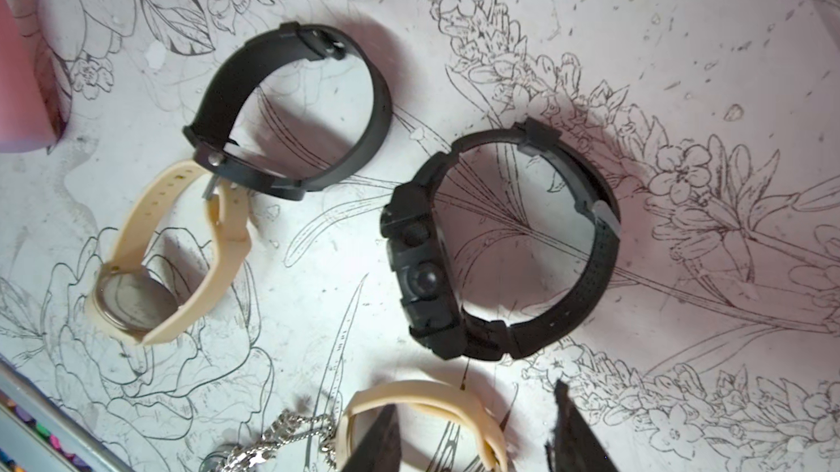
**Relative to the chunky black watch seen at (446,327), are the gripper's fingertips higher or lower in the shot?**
lower

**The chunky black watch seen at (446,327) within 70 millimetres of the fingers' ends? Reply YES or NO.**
YES

